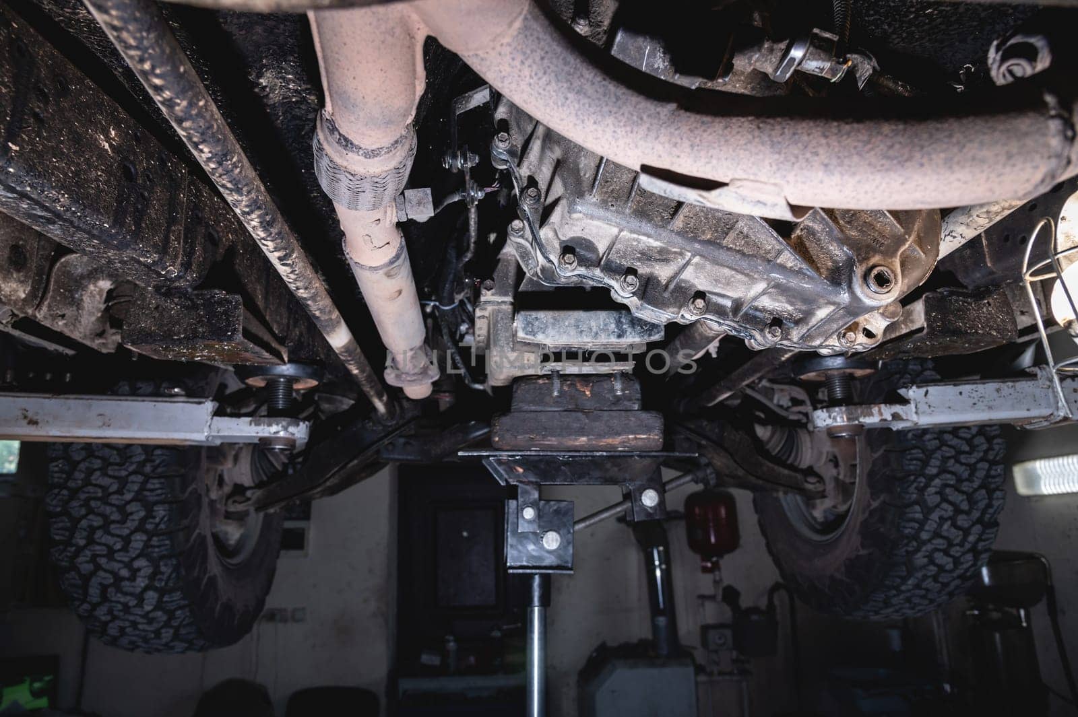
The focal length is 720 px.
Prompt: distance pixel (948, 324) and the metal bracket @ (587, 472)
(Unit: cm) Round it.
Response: Roughly 59 cm.

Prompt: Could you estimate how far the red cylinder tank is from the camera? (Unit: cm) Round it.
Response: Estimated at 246 cm.

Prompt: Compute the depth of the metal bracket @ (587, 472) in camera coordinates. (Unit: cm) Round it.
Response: Roughly 124 cm from the viewpoint.

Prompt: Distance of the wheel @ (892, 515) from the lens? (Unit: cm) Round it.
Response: The camera is 131 cm from the wheel @ (892, 515).

